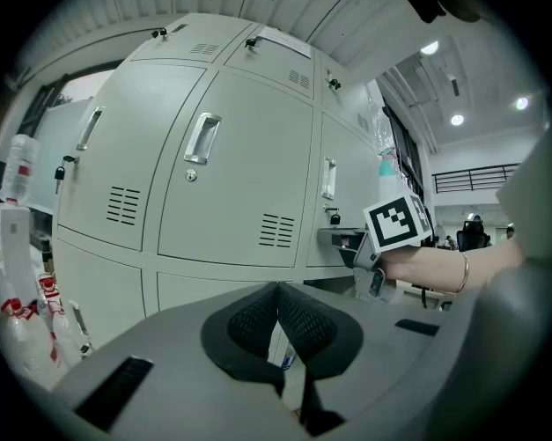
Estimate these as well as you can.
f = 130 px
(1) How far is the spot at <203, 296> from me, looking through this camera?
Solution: 21.2 centimetres
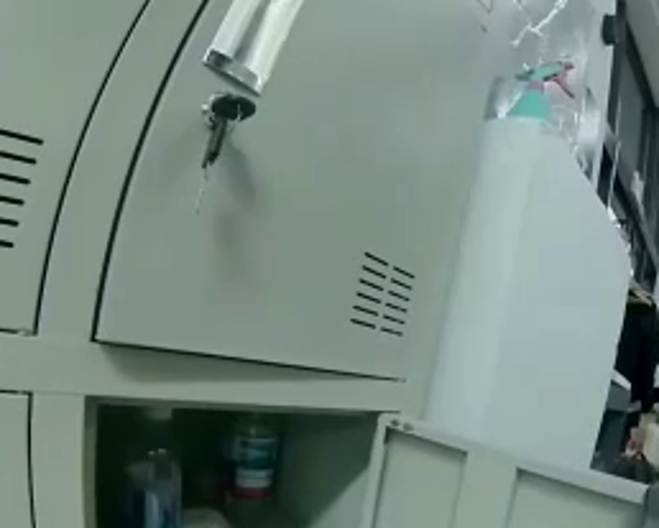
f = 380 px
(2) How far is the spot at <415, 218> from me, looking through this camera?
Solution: 37.2 centimetres
